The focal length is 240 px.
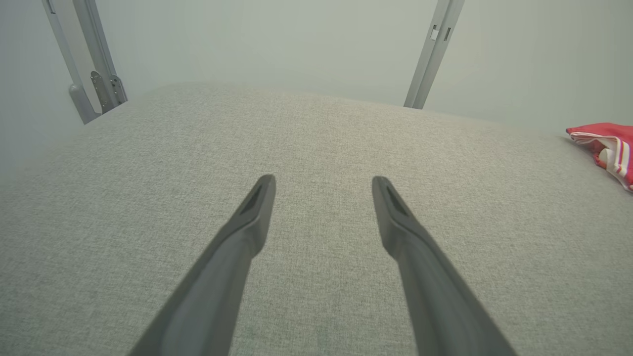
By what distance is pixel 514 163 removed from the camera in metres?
0.332

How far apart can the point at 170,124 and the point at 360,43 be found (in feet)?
1.950

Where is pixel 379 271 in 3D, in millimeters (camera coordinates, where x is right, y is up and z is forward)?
(50, -84, 192)

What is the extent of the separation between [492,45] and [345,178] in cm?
76.0

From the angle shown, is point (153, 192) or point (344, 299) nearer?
point (344, 299)

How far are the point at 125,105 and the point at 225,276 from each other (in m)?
0.450

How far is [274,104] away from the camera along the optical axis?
16.02 inches

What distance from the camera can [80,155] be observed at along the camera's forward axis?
26.1 centimetres

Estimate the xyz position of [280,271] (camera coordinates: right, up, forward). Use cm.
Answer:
(-2.8, -8.1, 18.4)

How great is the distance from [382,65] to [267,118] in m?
0.536

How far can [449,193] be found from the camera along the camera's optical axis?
265mm

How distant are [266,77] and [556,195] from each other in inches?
29.71

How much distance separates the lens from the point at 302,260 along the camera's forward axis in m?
0.192

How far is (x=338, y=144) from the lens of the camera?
0.318 metres

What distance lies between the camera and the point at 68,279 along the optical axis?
0.533 feet

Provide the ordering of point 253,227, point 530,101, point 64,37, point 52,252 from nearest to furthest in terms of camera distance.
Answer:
point 253,227 → point 52,252 → point 64,37 → point 530,101

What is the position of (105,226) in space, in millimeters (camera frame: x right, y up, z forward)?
(-180, -50, 195)

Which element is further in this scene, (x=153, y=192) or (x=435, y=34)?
(x=435, y=34)

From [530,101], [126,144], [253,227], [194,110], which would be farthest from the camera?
[530,101]

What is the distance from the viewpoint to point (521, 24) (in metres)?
0.663

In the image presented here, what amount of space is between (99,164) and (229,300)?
0.285 meters

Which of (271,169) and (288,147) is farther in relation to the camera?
(288,147)

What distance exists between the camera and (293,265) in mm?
189
